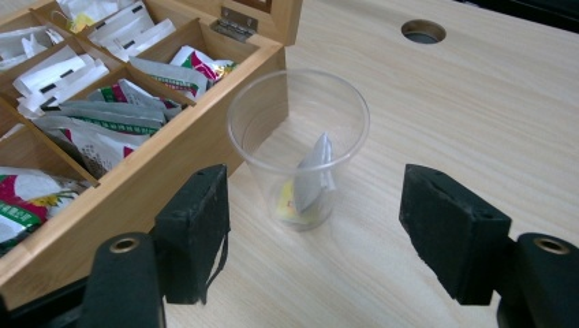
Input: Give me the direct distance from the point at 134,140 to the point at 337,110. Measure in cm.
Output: 12.0 cm
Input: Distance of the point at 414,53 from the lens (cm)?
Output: 31.9 cm
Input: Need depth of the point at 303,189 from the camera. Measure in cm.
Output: 15.2 cm
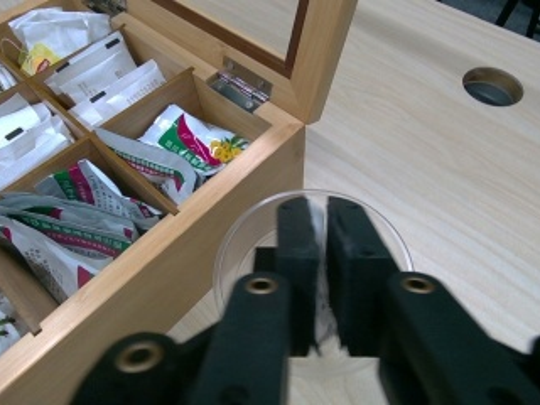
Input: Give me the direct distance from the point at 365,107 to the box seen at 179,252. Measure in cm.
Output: 20.2 cm
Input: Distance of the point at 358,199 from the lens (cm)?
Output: 25.3 cm
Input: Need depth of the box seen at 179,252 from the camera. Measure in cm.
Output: 17.1 cm
